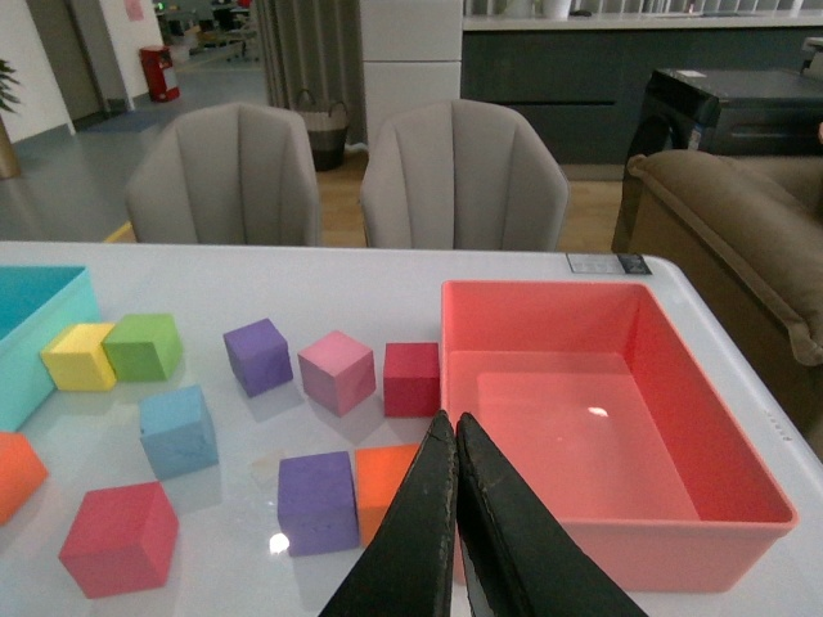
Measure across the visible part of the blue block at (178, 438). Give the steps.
Real size ≈ 8.3 cm
Opposite edges: (165, 392), (188, 472)
Size in pixels = sqrt((188 - 165)^2 + (472 - 392)^2) = 83 px
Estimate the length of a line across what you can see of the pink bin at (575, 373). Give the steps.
Real size ≈ 37.1 cm
Opposite edges: (476, 281), (755, 560)
Size in pixels = sqrt((755 - 476)^2 + (560 - 281)^2) = 395 px
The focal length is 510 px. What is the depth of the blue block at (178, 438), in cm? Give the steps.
Depth = focal length * real size / size in pixels = 510 * 8.3 / 83 = 51.0 cm
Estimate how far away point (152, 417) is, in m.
0.487
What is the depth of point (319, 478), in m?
0.427
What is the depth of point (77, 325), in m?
0.620
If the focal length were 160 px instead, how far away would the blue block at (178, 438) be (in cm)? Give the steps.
Depth = focal length * real size / size in pixels = 160 * 8.3 / 83 = 16.0 cm
